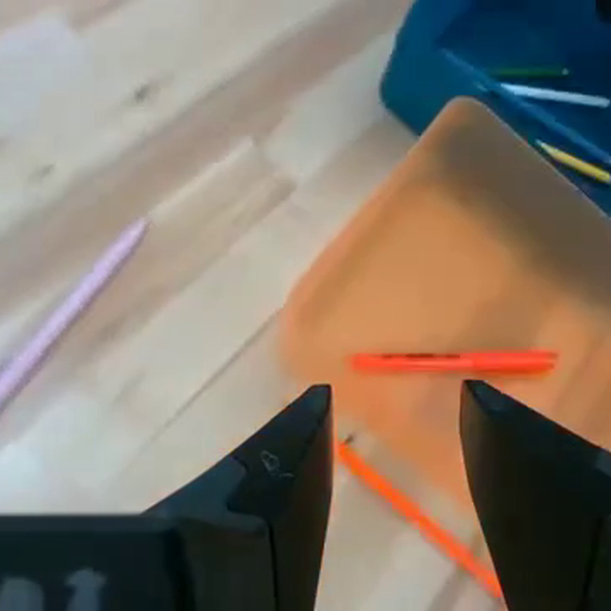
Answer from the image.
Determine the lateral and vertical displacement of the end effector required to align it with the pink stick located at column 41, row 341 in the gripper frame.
left 15.3 centimetres, then down 4.7 centimetres
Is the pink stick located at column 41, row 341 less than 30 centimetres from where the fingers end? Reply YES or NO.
YES
